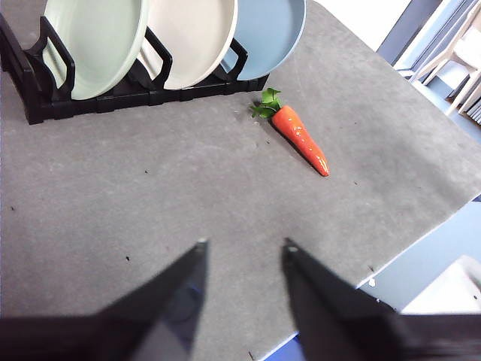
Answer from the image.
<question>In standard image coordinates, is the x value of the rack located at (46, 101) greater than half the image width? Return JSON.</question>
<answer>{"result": "no"}</answer>
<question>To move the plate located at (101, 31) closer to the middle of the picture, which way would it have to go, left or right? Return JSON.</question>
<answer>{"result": "right"}</answer>
